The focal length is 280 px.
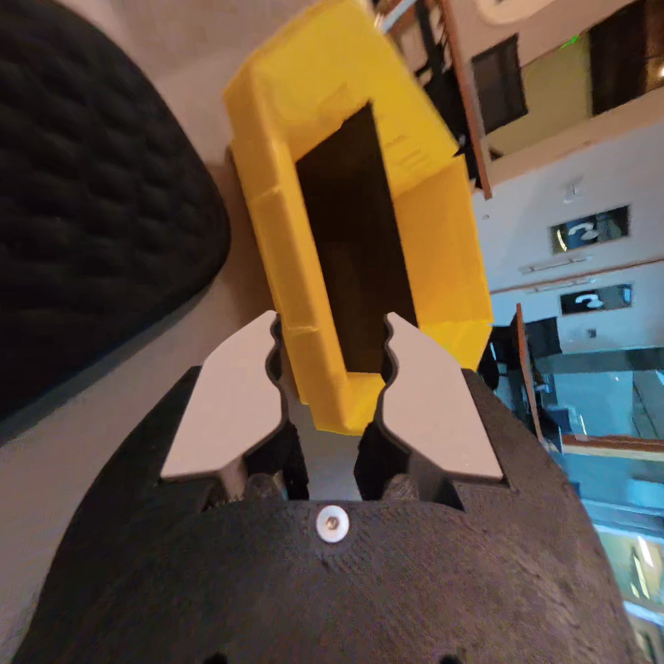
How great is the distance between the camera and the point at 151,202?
122 millimetres

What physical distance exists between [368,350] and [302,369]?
76 mm

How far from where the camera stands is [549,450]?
237.3cm

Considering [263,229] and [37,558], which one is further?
[263,229]

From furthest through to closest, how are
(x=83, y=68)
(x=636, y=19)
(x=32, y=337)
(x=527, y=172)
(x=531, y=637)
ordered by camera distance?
1. (x=636, y=19)
2. (x=527, y=172)
3. (x=83, y=68)
4. (x=32, y=337)
5. (x=531, y=637)

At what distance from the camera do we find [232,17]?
20.5 centimetres

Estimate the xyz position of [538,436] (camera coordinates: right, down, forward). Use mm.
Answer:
(1645, 831, 2213)

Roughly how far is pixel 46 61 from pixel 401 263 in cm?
18.1

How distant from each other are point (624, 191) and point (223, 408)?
5.156 meters

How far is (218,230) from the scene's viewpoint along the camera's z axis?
14.7cm

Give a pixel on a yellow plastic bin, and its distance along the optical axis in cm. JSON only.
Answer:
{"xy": [323, 90], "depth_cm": 16.4}

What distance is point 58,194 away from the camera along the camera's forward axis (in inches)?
3.81

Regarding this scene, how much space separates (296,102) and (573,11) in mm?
7372

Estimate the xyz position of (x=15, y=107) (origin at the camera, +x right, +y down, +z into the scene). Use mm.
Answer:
(-104, -74, 91)

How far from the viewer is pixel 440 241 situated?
0.351 meters

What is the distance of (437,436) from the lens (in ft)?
0.230

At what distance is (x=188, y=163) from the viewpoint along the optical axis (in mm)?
139

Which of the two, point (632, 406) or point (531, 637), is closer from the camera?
point (531, 637)
